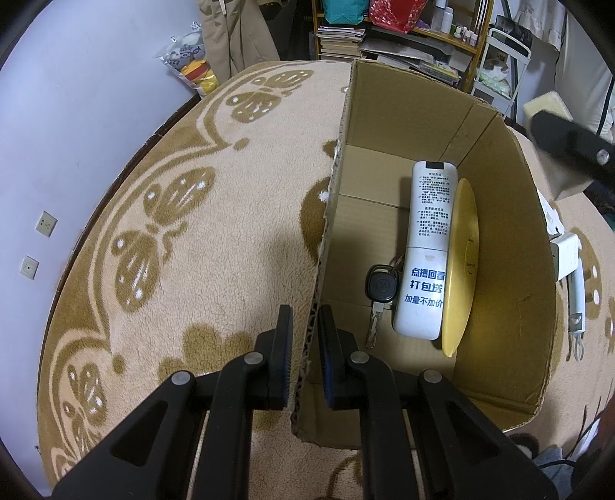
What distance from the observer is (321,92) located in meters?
0.31

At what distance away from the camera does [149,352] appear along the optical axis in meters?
0.18

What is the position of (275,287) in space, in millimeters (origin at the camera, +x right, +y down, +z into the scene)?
(-25, 31, 201)

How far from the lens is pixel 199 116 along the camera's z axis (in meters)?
0.33

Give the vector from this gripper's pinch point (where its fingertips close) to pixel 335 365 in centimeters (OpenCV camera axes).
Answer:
(1.1, 0.5, -5.6)

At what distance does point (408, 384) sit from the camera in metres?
0.07

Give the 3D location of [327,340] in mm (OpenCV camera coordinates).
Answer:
(9, 35, 89)

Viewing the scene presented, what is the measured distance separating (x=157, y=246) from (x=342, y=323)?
21.0cm

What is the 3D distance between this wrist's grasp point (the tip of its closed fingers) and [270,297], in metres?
0.07

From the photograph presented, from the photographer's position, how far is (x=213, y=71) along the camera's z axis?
0.75 meters

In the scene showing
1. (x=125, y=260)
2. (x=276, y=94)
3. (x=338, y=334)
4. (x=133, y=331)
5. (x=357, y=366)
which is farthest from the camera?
(x=276, y=94)

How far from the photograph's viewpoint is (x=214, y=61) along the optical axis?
2.311 feet

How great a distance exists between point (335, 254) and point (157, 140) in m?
1.13

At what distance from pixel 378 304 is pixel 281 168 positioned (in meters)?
0.17

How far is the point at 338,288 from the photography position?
19.0 centimetres

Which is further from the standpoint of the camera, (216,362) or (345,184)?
(345,184)

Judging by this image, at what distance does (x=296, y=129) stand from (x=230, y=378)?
28.7 centimetres

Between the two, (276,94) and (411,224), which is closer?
(411,224)

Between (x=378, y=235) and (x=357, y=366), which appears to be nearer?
(x=357, y=366)

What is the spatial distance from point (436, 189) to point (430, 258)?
0.182 feet

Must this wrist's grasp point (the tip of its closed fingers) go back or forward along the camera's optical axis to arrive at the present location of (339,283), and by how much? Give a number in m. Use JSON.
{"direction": "forward", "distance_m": 0.061}

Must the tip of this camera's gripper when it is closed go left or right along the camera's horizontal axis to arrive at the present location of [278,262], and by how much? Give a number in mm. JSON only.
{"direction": "left", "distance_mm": 23}

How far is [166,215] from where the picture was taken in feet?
0.80

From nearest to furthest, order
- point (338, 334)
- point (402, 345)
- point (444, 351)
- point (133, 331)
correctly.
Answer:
1. point (338, 334)
2. point (444, 351)
3. point (402, 345)
4. point (133, 331)

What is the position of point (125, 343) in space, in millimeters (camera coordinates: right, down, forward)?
(-193, 99, 188)

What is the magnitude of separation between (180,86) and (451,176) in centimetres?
122.7

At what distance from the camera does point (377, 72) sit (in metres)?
0.14
